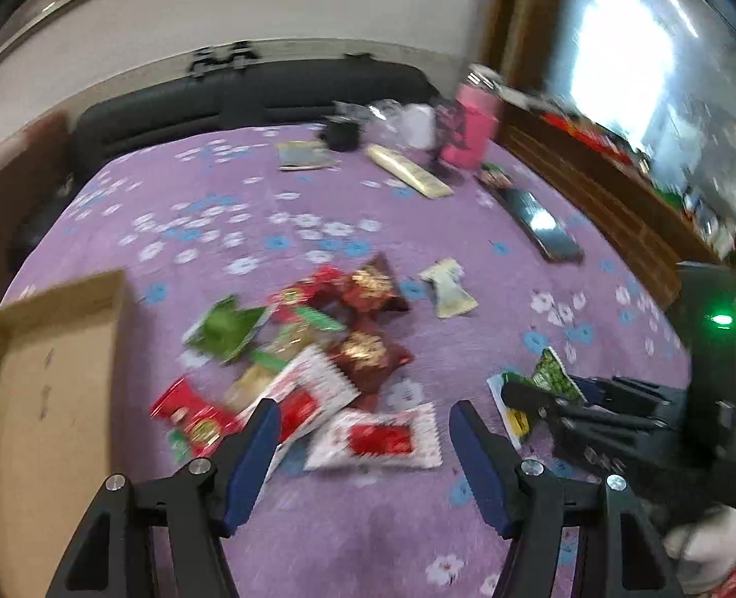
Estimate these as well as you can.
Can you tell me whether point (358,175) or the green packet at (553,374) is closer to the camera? the green packet at (553,374)
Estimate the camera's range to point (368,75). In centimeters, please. about 119.7 centimeters
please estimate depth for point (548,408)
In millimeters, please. about 147 millimeters
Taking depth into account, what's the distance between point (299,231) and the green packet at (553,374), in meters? about 0.257 meters
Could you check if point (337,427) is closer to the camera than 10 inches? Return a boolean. true
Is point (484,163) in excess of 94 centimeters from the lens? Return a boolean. false
